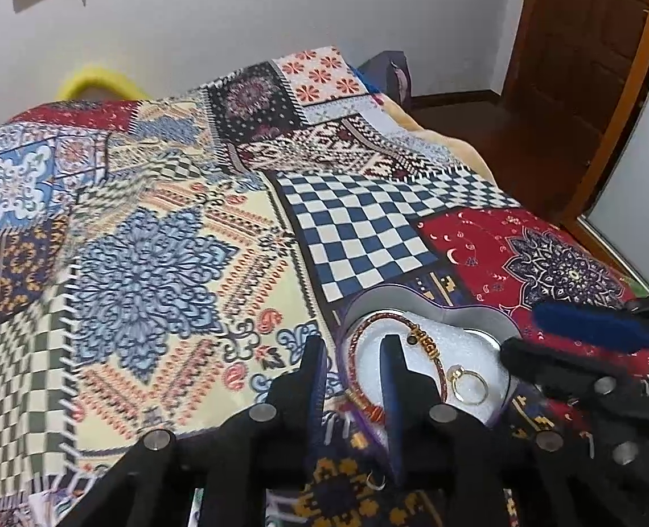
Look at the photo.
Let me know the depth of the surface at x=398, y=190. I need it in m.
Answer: approx. 0.301 m
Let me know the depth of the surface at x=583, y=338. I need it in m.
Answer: approx. 0.115 m
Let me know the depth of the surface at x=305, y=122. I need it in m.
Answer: approx. 0.516 m
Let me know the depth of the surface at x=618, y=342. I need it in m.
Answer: approx. 0.101 m
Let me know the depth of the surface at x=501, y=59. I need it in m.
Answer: approx. 1.597 m
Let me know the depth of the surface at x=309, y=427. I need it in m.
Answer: approx. 0.078 m
